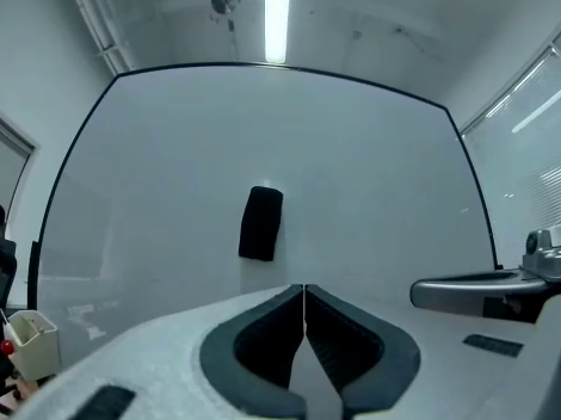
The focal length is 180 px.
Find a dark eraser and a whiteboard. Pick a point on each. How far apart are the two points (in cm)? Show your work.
Dark eraser: at (260, 224), depth ≈ 25.9 cm
Whiteboard: at (386, 181), depth ≈ 35.7 cm
Gap across the image ≈ 24.7 cm
Depth gap = 35.7 - 25.9 = 9.8 cm
Total distance = √(gap across the image² + depth gap²) = √(24.7² + 9.8²) = 26.6 cm
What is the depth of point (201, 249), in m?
0.253
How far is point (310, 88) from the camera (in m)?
0.424
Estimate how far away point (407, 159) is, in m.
0.392
